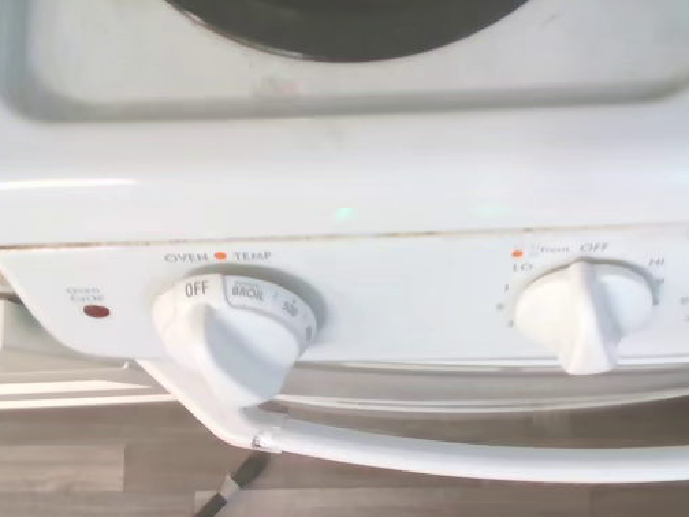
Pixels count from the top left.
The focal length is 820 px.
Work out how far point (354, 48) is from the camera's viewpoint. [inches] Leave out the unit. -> 10.4
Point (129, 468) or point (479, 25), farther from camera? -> point (129, 468)
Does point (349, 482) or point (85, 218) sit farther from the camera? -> point (349, 482)
